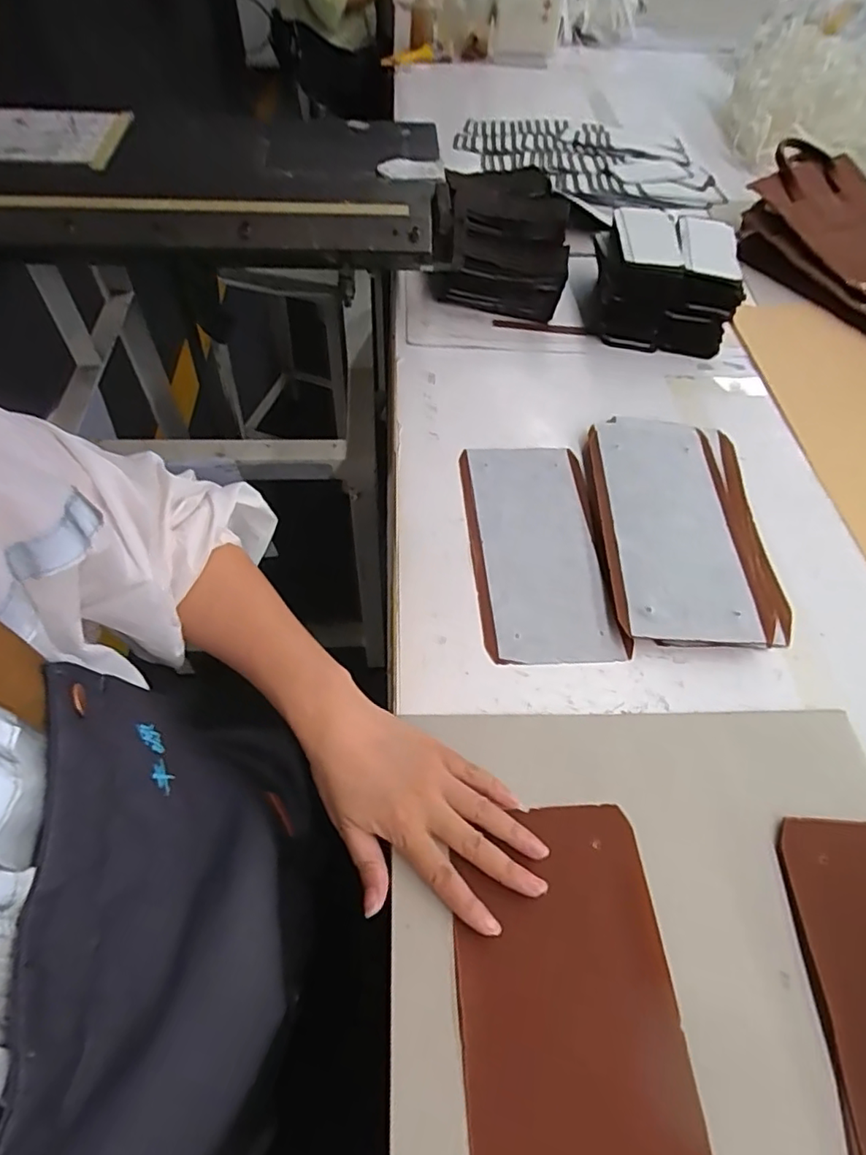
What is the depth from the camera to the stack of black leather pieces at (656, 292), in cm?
75.4
